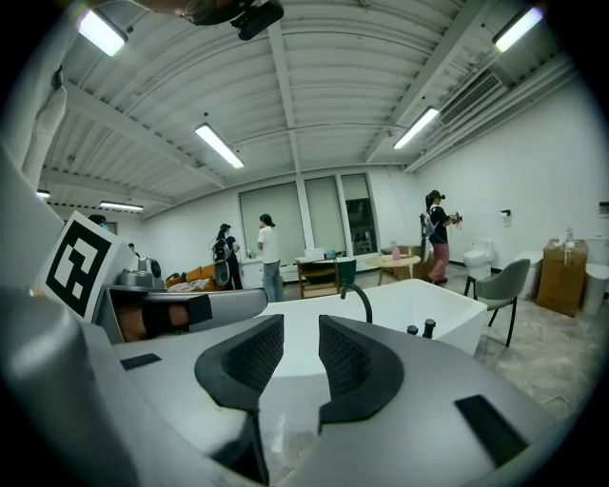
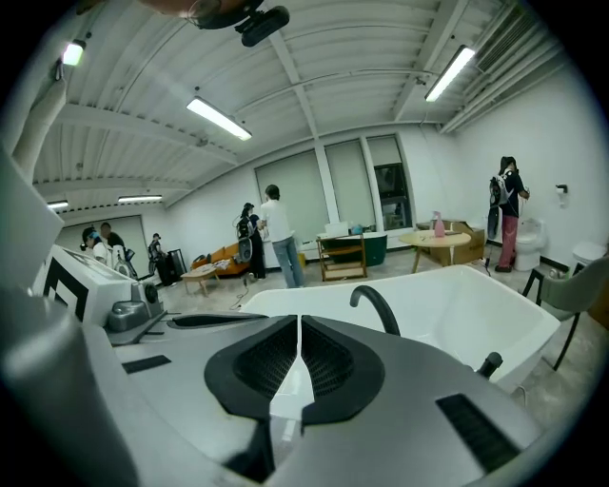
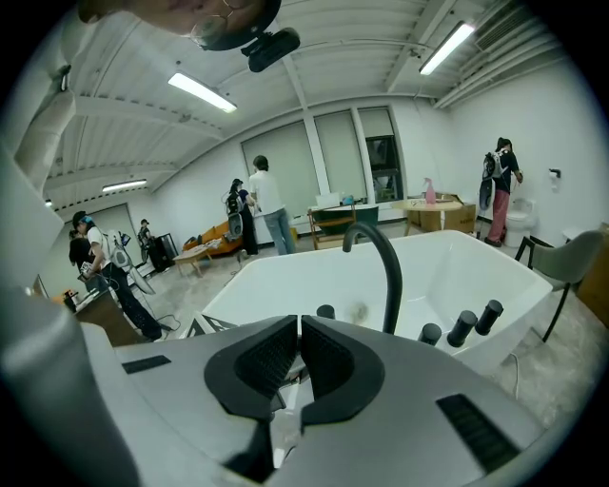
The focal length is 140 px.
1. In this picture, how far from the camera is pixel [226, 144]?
About 2.72 metres.
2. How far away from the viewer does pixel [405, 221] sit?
About 2.74 metres.
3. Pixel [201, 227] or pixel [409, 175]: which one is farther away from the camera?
Pixel [201, 227].
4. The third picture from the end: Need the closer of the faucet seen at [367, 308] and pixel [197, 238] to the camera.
The faucet seen at [367, 308].
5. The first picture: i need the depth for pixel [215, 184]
About 2.83 metres.
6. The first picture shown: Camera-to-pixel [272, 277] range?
About 2.14 metres.
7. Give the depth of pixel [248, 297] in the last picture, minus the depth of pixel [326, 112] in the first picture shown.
-0.84 metres.
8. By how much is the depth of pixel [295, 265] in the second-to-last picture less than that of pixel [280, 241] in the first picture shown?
1.43 metres.
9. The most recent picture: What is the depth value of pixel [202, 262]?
About 3.13 metres.
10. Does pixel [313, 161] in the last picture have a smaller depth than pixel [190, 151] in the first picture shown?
No.
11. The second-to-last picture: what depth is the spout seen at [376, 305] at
About 0.23 metres.
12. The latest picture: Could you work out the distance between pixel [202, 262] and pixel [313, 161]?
About 3.48 metres.
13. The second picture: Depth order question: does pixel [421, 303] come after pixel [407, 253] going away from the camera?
No.
